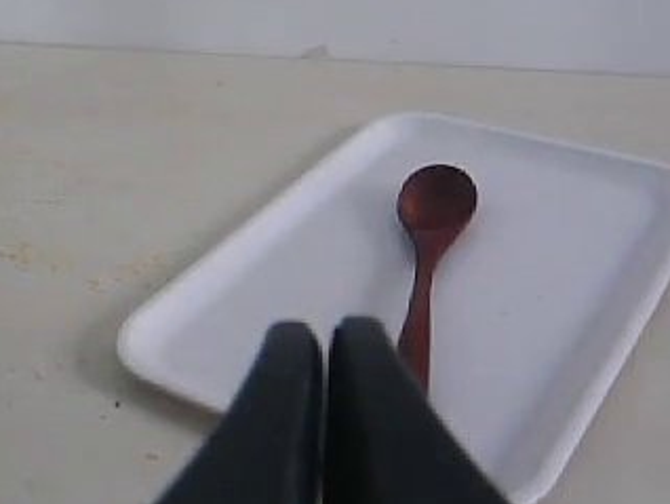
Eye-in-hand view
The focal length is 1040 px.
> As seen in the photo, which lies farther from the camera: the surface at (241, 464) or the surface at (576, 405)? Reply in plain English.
Of the surface at (241, 464) and the surface at (576, 405), the one with the larger depth is the surface at (576, 405).
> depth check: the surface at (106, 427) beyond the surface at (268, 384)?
Yes
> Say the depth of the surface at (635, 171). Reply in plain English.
The photo places the surface at (635, 171) at a depth of 55.3cm.
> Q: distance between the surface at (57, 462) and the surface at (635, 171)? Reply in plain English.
distance from the surface at (57, 462) to the surface at (635, 171) is roughly 32.4cm
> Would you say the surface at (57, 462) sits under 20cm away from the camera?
No
